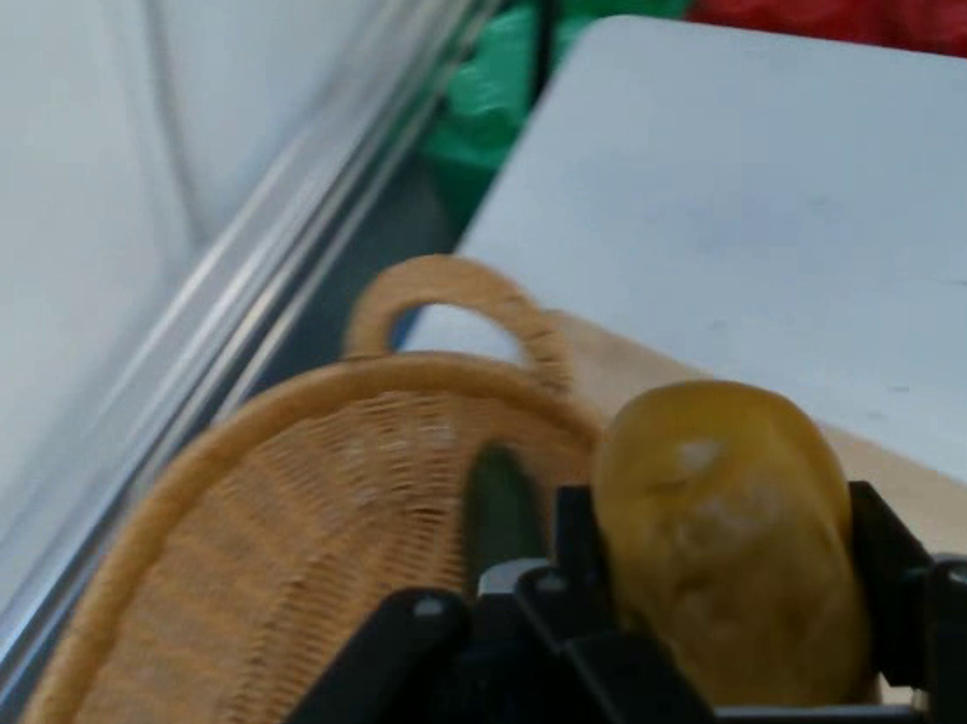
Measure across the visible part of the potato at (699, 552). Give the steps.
True span ≈ 3.7 cm
Edges: (611, 565), (848, 531)
Span in the image = √((848 − 611)² + (565 − 531)²) = 239 px
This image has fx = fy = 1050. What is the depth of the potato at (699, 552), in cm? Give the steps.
Depth = focal length × true span ÷ span in the image = 1050 × 3.7 ÷ 239 = 16.3 cm
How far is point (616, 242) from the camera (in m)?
0.63
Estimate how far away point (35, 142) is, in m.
0.59
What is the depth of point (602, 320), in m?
0.60
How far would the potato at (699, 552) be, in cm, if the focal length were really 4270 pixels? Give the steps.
Depth = focal length × true span ÷ span in the image = 4270 × 3.7 ÷ 239 = 66.1 cm
